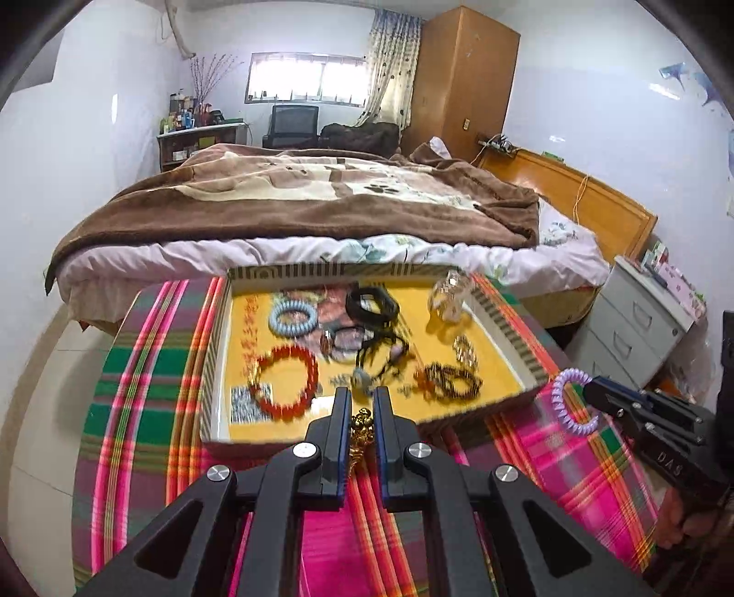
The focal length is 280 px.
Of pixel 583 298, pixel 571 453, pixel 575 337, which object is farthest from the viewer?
pixel 575 337

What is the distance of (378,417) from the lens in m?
0.10

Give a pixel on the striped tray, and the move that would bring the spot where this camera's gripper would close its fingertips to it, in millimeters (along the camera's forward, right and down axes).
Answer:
(500, 322), offset (197, 173, -34)

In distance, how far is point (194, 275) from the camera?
0.49 metres

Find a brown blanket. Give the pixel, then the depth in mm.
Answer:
(298,193), 817 mm

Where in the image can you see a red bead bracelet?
(287, 381)

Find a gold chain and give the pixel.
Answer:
(361, 434)

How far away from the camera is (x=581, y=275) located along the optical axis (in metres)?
0.79

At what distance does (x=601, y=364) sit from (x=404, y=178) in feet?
4.08

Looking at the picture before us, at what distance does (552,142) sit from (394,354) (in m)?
1.98

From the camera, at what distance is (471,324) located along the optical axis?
0.36 meters

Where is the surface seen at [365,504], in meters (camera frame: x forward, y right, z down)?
(0.175, 0.001, 0.134)

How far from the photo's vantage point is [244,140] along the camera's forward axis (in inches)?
76.48

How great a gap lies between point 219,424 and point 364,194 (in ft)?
2.75

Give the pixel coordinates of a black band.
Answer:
(372, 306)

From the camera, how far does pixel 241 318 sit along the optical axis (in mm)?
301

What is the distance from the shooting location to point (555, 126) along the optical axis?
3.922ft

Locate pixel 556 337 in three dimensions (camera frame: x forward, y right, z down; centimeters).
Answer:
(100.7, 82.5, 7.0)

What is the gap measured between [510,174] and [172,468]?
7.203 ft

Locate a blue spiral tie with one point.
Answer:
(292, 317)

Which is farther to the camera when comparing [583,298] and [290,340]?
[583,298]

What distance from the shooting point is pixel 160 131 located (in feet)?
4.77

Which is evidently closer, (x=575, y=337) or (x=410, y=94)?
(x=575, y=337)
